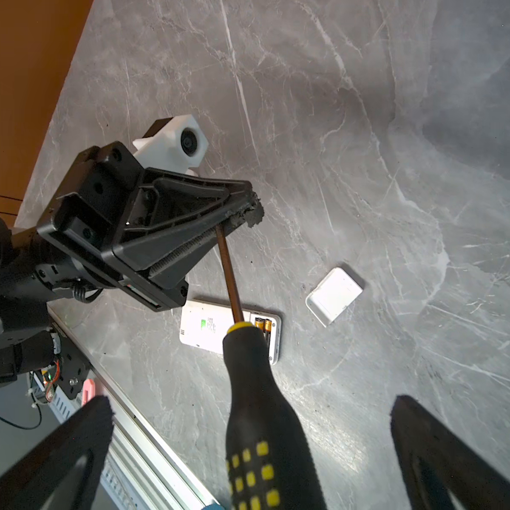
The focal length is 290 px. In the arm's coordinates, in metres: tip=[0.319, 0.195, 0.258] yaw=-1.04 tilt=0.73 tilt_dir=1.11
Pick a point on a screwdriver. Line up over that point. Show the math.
Screwdriver: at (269, 461)
Going straight down, the gripper lands at: (246, 410)
Offset right in the image ≈ 0.011 m
Offset up in the image ≈ -0.009 m
Image right, in the arm's axes = (cos(yaw), sin(yaw)) = (cos(-1.04), sin(-1.04)) = (0.506, -0.862)
Image up, in the arm's axes = (-sin(yaw), cos(yaw)) = (0.862, 0.506)
Move = offset right * image right + offset up * image up = 0.011 * (0.506, -0.862) + (-0.009) * (0.862, 0.506) = (-0.002, -0.014) m
Target = tip + move = (0.319, 0.195) + (-0.002, -0.014) = (0.317, 0.181) m
Length of the move = sqrt((-0.002)^2 + (-0.014)^2) = 0.014 m
Lined up before moving (within 0.02 m)? 0.014 < 0.02, so yes
